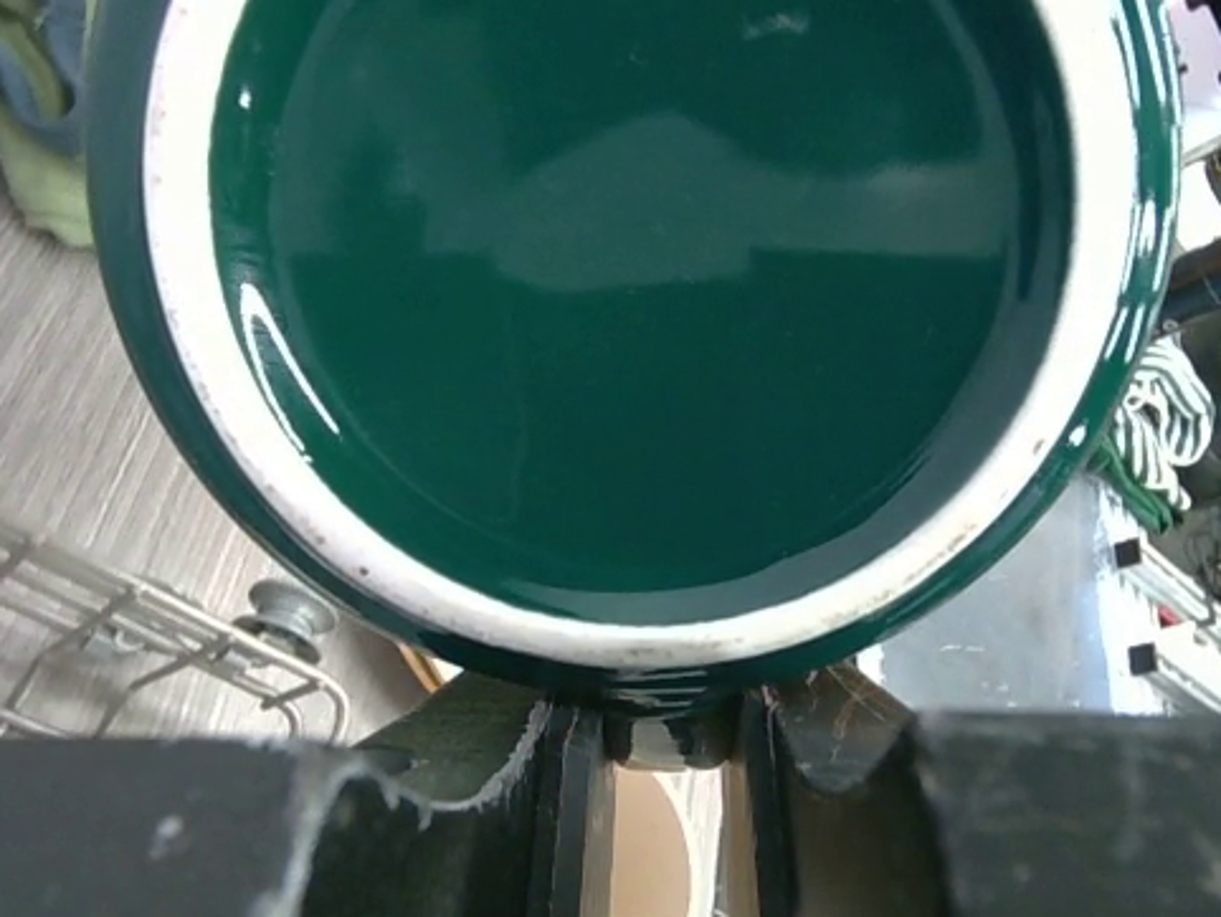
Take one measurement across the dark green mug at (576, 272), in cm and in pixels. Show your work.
Real span ≈ 7.9 cm
Edges: (105, 272), (1164, 272)
Span in pixels = 1164 - 105 = 1059 px
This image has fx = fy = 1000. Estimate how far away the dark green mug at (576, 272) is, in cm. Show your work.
Depth = focal length * real span / span in pixels = 1000 * 7.9 / 1059 = 7.5 cm
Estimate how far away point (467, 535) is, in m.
0.083
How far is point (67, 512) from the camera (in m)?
0.359
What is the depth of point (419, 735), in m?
0.079
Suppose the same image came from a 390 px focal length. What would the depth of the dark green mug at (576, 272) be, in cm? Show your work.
Depth = focal length * real span / span in pixels = 390 * 7.9 / 1059 = 2.9 cm
